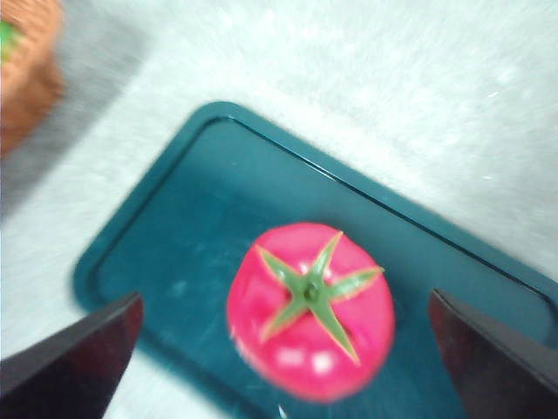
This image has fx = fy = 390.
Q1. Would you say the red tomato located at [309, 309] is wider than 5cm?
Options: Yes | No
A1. Yes

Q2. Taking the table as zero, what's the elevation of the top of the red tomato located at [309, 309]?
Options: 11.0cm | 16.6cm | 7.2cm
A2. 7.2cm

